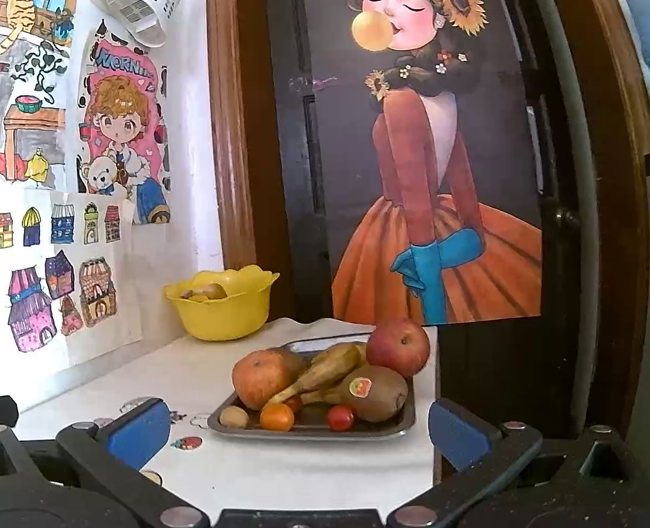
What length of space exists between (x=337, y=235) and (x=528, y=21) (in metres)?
0.943

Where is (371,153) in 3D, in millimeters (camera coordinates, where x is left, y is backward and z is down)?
(-125, -1038, -297)

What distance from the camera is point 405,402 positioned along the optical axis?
380 mm

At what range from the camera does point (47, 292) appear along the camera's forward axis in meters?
0.470

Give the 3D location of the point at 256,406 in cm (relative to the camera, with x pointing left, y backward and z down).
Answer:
(7.3, -40.6, 15.2)

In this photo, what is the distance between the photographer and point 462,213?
40.82 inches

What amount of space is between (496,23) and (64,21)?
3.687 ft

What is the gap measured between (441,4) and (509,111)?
38.3 centimetres

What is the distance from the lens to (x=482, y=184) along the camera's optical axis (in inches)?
40.44

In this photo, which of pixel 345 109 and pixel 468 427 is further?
pixel 345 109

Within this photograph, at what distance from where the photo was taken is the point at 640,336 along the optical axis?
0.653 metres

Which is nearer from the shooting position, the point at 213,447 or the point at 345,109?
the point at 213,447

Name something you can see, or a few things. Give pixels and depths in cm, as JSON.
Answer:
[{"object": "brown banana", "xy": [320, 373], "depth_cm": 40.3}, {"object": "sticker", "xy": [360, 387], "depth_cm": 36.8}, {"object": "metal tray", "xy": [395, 421], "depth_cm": 36.1}, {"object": "poster", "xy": [427, 151], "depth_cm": 102.9}, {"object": "red apple", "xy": [397, 347], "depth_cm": 41.1}, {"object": "yellow bowl", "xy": [223, 305], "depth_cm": 67.2}]

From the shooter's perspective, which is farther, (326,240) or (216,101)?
(326,240)

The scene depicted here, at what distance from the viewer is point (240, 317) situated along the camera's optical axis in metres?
0.700

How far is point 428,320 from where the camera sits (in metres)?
1.070

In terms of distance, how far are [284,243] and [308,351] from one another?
45.7cm

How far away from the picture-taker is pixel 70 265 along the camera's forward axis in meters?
0.523
